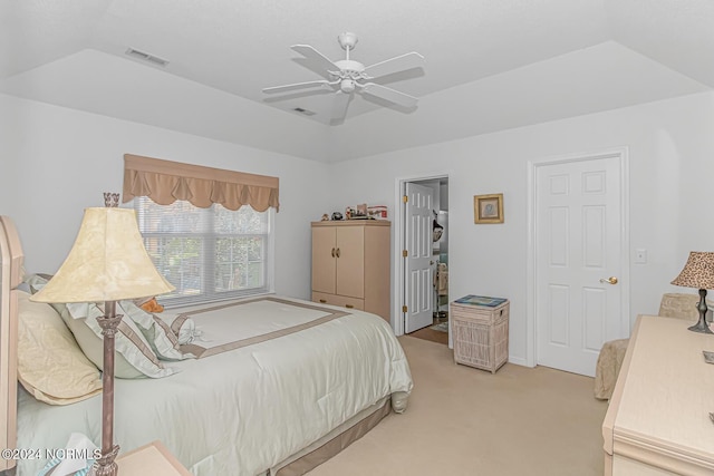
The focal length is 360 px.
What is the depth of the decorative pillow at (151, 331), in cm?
168.8
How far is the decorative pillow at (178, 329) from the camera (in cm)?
206.4
